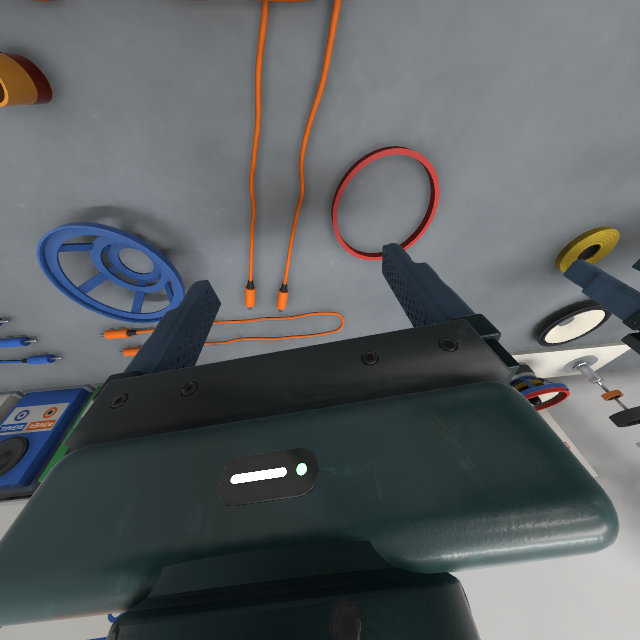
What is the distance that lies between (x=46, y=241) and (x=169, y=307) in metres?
0.096

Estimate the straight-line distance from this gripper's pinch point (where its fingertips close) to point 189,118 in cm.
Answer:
14.0

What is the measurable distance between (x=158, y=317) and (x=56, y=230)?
4.02 inches

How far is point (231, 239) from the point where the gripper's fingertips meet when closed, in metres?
0.120

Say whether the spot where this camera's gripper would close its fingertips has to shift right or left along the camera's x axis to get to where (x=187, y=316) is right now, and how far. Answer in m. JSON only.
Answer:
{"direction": "left", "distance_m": 0.053}

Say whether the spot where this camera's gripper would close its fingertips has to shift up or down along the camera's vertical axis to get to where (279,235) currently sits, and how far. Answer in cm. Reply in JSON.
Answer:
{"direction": "up", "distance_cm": 5.6}

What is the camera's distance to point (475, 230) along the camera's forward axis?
247 mm

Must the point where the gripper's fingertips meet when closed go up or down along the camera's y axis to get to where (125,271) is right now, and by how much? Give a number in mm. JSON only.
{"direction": "up", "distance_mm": 22}

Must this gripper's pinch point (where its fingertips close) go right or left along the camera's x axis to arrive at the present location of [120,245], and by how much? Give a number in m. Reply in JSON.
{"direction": "left", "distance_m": 0.177}

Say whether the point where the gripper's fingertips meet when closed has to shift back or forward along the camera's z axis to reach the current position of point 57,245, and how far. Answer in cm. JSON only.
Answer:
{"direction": "forward", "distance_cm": 3.4}

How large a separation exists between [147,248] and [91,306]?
0.103 meters

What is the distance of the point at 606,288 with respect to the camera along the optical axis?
0.222 metres

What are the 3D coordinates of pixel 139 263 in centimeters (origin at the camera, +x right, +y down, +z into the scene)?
(-18.7, -5.9, 23.7)

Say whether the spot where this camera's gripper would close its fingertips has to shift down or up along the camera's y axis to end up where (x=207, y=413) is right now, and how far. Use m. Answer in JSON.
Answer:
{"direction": "down", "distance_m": 0.052}

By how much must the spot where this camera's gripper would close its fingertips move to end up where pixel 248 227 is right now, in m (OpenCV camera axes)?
(-0.054, -0.061, 0.072)

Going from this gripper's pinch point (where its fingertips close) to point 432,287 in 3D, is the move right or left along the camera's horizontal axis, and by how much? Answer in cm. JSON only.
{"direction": "right", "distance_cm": 6.4}

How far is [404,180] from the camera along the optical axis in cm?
20.5

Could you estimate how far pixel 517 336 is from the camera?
15.83 inches

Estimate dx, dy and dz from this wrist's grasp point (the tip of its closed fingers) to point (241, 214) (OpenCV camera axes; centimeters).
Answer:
(-5.8, -6.9, 6.3)

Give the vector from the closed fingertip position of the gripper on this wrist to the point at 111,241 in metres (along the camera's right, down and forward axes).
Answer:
(-0.175, -0.043, 0.058)
